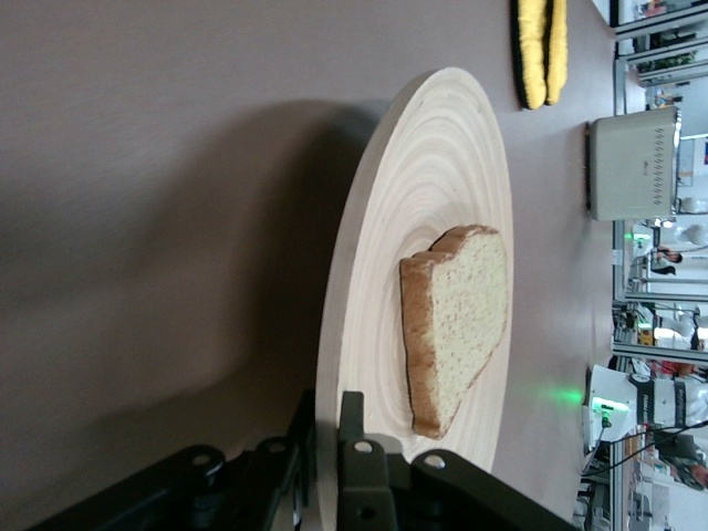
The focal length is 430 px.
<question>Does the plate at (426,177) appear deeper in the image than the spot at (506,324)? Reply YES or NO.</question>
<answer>NO</answer>
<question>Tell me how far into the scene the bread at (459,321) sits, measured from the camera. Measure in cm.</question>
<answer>27 cm</answer>
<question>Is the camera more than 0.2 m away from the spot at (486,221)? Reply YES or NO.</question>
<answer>YES</answer>
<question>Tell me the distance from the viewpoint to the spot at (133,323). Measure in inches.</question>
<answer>6 in</answer>
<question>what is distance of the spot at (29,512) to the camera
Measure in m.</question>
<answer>0.12 m</answer>
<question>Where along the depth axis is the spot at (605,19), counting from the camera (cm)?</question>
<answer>129 cm</answer>
